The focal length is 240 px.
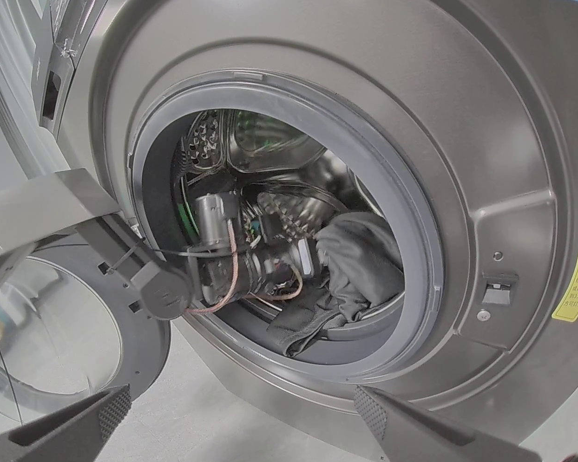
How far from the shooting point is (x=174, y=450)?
41.2 centimetres

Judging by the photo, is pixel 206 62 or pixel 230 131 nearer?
pixel 206 62

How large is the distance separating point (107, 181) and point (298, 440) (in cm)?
60.7

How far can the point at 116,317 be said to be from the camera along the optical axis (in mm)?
293

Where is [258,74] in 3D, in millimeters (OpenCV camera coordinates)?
(-12, -78, 111)

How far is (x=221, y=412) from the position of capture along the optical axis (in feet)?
1.663

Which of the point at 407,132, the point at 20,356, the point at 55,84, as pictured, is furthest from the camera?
the point at 20,356

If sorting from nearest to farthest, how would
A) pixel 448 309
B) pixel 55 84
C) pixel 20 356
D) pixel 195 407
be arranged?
1. pixel 448 309
2. pixel 55 84
3. pixel 20 356
4. pixel 195 407

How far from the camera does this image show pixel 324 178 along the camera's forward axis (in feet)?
1.485

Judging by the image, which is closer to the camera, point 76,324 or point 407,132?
point 407,132

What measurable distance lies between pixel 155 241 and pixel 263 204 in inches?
12.15

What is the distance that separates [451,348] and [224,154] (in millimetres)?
515

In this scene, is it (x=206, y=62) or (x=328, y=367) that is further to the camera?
(x=328, y=367)

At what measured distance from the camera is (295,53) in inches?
3.93

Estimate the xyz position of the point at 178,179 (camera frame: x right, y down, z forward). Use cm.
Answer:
(-13.2, -6.6, 27.4)

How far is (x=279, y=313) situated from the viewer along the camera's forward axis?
0.360 metres

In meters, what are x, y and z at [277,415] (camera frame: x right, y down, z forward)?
(-0.010, 0.418, 0.456)

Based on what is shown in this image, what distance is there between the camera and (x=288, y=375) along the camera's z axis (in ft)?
1.048

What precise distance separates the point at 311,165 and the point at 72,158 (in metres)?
0.392

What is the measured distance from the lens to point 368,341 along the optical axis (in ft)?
0.831

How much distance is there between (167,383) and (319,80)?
0.871 meters

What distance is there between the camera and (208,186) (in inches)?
19.20

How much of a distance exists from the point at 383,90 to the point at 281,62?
0.048 meters
